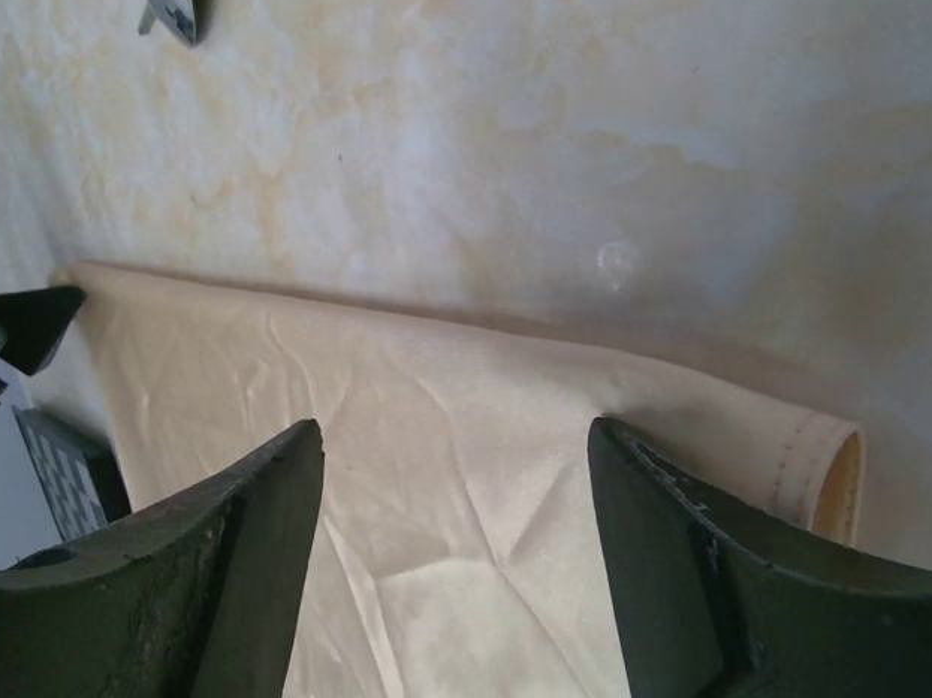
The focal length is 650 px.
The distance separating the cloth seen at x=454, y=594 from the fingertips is 9 cm.
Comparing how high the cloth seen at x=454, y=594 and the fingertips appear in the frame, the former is lower.
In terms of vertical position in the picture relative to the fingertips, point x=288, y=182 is further up.
